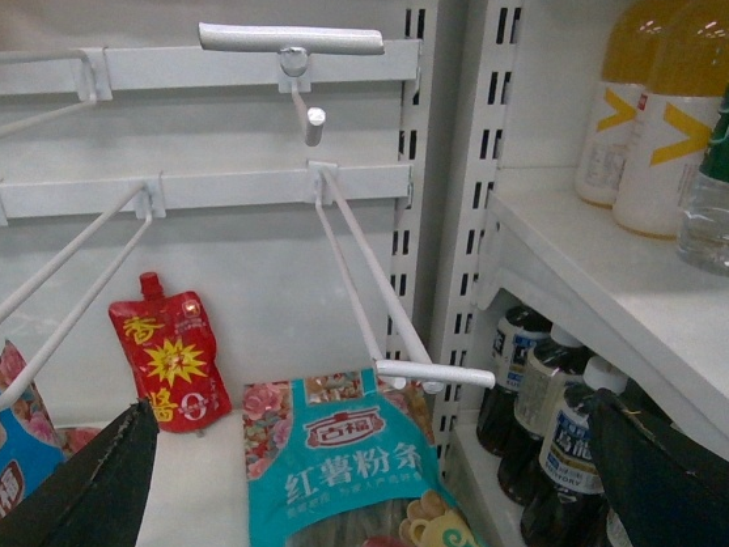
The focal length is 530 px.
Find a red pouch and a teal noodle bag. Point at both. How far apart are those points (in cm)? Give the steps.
Red pouch: pixel (166, 335), depth ≈ 53.0 cm
Teal noodle bag: pixel (357, 525), depth ≈ 41.2 cm
Gap across the image ≈ 23.4 cm
Depth gap = 53.0 - 41.2 = 11.8 cm
Distance = sqrt(gap across the image^2 + depth gap^2) = sqrt(23.4^2 + 11.8^2) = 26.2 cm
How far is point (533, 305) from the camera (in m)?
0.43
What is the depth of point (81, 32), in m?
0.39
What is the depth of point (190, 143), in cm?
44.1
